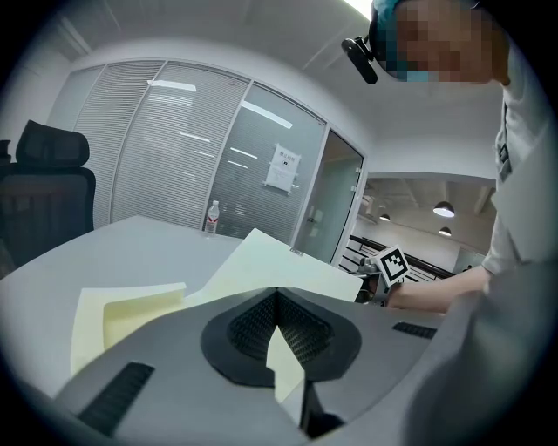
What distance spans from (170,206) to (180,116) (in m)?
0.87

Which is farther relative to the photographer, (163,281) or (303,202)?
(303,202)

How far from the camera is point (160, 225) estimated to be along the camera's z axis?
643mm

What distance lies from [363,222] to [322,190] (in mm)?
2037

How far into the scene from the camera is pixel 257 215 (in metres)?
1.38

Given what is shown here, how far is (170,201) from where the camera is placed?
1.03m

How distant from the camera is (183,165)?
1.00m

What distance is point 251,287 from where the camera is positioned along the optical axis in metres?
0.29

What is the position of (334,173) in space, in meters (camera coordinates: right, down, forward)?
(1.011, -0.881, 2.148)

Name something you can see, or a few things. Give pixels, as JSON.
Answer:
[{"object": "yellow folder", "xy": [284, 356]}]

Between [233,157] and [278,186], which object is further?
[278,186]

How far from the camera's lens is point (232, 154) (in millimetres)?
1144

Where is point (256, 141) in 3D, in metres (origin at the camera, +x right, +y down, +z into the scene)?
(-0.205, -0.825, 1.193)

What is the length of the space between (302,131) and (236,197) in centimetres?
106.1

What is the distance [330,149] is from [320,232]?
1.40 metres

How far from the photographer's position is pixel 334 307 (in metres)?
0.07

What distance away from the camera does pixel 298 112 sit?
49.85 inches

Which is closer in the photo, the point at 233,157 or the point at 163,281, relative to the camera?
the point at 163,281
